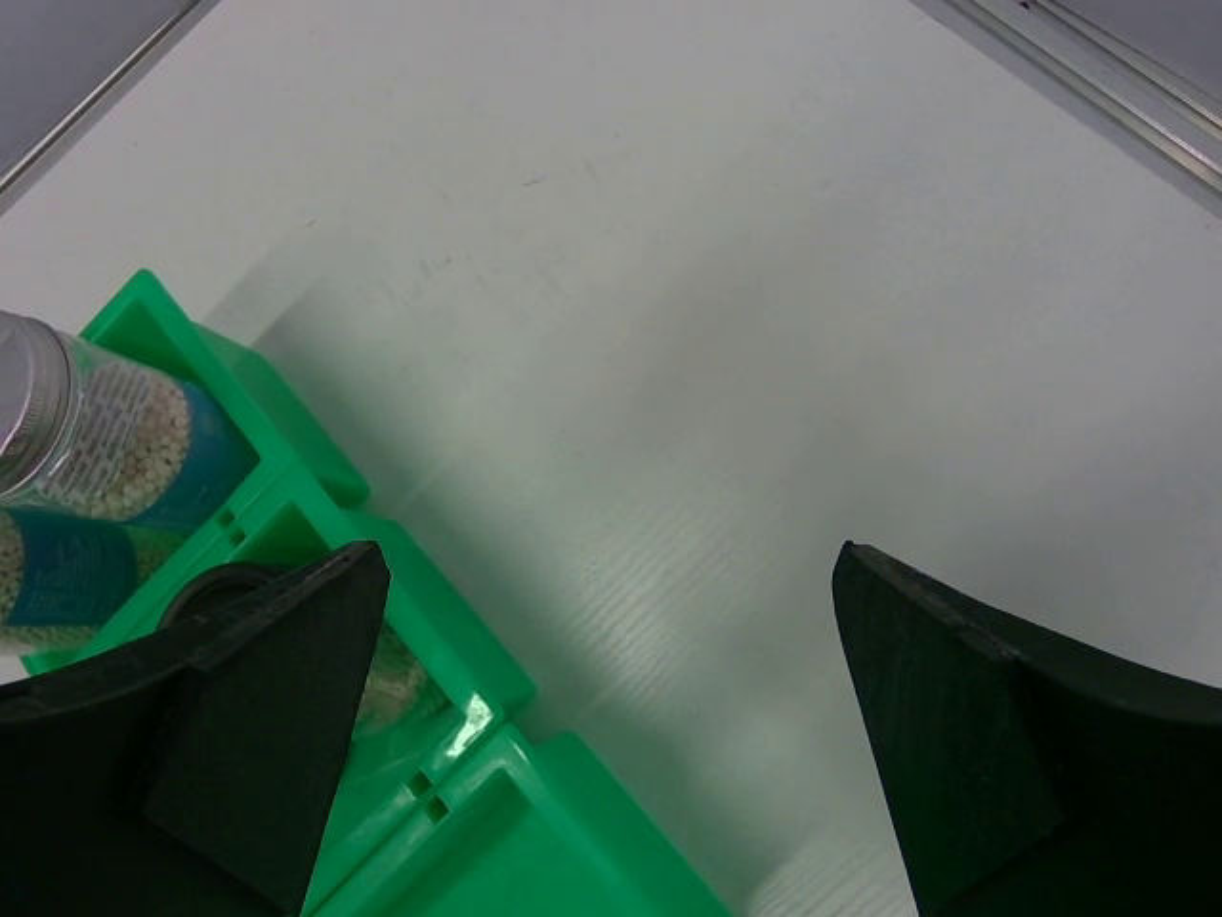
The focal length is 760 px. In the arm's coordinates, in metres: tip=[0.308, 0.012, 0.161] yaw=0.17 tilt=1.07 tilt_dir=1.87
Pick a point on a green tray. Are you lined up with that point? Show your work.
Green tray: at (455, 820)
Spot straight below the gripper: (706, 585)
Offset right in the image ≈ -0.073 m
Offset up in the image ≈ -0.076 m
Image right, in the arm's axes = (cos(yaw), sin(yaw)) = (cos(0.17), sin(0.17)) = (0.986, 0.169)
Image up, in the arm's axes = (-sin(yaw), cos(yaw)) = (-0.169, 0.986)
Move = offset right × image right + offset up × image up = -0.073 × (0.986, 0.169) + (-0.076) × (-0.169, 0.986) = (-0.059, -0.087) m
Target = tip + move = (0.308, 0.012) + (-0.059, -0.087) = (0.249, -0.075) m
Distance to move = √((-0.059)² + (-0.087)²) = 0.105 m
Lined up (within 0.02 m)? 0.105 ≥ 0.02, so no
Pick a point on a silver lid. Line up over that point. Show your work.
Silver lid: at (35, 367)
Spot straight below the gripper: (706, 585)
Offset right in the image ≈ -0.176 m
Offset up in the image ≈ 0.060 m
Image right, in the arm's axes = (cos(yaw), sin(yaw)) = (cos(0.17), sin(0.17)) = (0.986, 0.169)
Image up, in the arm's axes = (-sin(yaw), cos(yaw)) = (-0.169, 0.986)
Move = offset right × image right + offset up × image up = -0.176 × (0.986, 0.169) + 0.060 × (-0.169, 0.986) = (-0.184, 0.029) m
Target = tip + move = (0.308, 0.012) + (-0.184, 0.029) = (0.124, 0.041) m
Distance to move = √((-0.184)² + 0.029²) = 0.186 m
Already lined up (within 0.02 m)? 0.186 ≥ 0.02, so no
